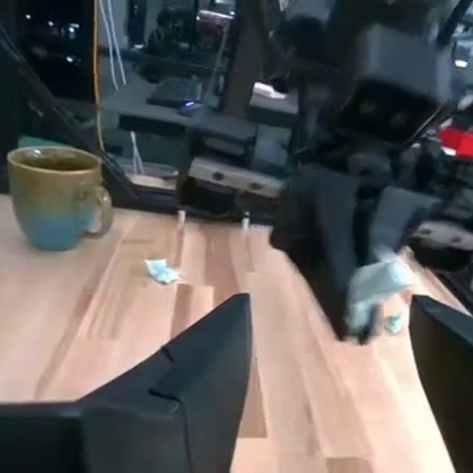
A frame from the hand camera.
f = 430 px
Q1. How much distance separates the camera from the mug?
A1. 0.49 m.

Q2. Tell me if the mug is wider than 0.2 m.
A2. No.

